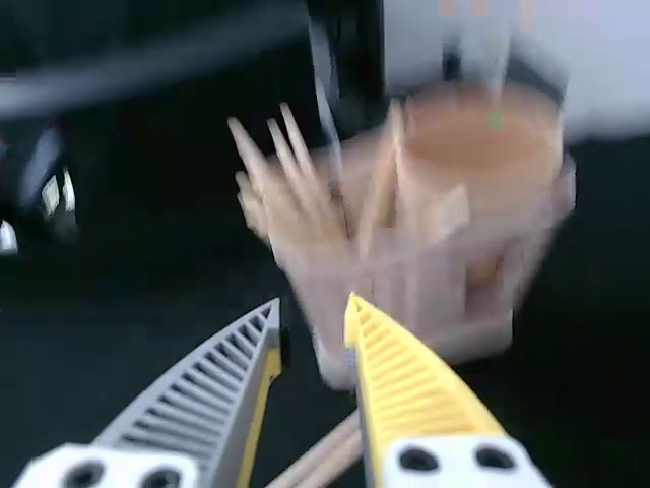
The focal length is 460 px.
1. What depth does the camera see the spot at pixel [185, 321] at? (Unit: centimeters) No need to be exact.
The camera is 38 cm from the spot at pixel [185, 321].
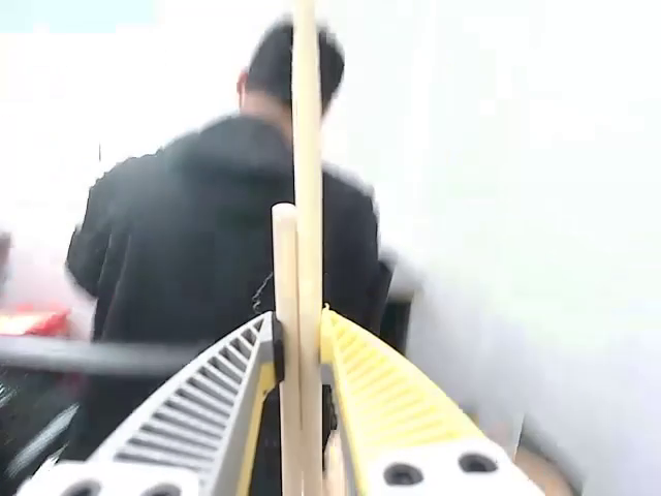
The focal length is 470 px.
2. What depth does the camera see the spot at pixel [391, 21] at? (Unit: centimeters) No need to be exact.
The camera is 158 cm from the spot at pixel [391, 21].
